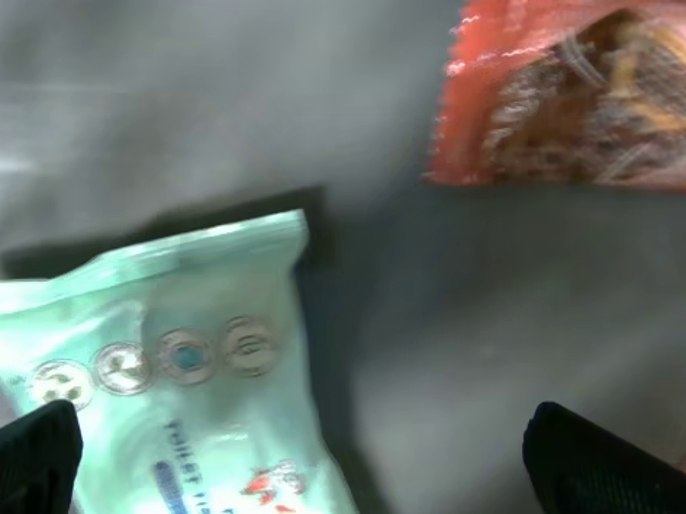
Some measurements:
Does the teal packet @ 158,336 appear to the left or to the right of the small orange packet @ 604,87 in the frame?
left
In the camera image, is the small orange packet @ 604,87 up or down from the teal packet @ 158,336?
up
